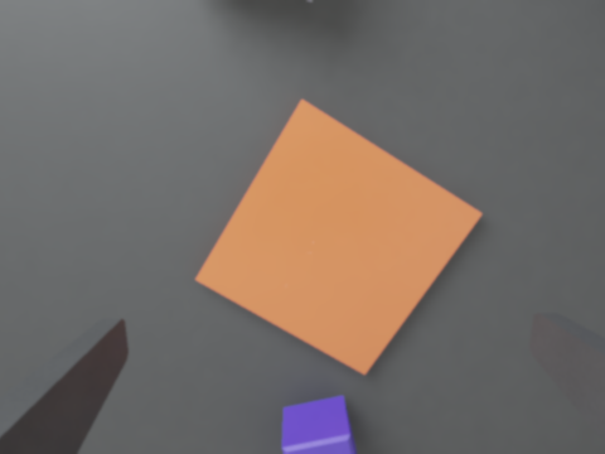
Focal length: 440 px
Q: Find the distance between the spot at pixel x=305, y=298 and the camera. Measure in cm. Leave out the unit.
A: 20.2
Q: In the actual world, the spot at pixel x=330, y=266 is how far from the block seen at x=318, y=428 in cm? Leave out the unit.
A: 7.3
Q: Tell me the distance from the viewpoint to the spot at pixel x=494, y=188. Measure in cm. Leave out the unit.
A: 19.6
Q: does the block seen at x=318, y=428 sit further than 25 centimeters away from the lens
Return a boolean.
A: false
